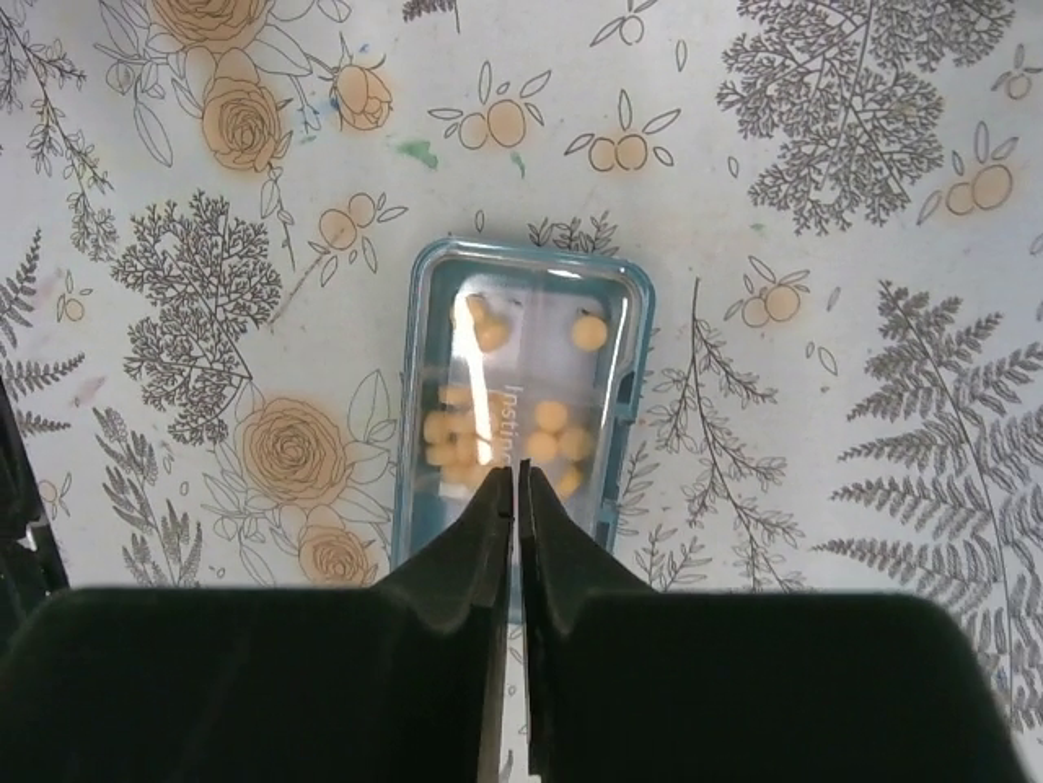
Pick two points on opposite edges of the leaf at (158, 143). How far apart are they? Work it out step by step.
Real size ~ 2.1 cm
Edge pixels: (135, 105), (172, 165)
Size in the image = sqrt((172 - 135)**2 + (165 - 105)**2) = 70 px
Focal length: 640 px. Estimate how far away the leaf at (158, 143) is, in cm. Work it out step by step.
Distance from the camera = focal length * real size / size in the image = 640 * 2.1 / 70 = 19.2 cm
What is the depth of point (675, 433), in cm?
19.8
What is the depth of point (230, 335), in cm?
21.2
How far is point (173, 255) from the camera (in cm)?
20.8
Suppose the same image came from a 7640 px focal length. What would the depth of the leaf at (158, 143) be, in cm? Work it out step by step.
Distance from the camera = focal length * real size / size in the image = 7640 * 2.1 / 70 = 229.2 cm
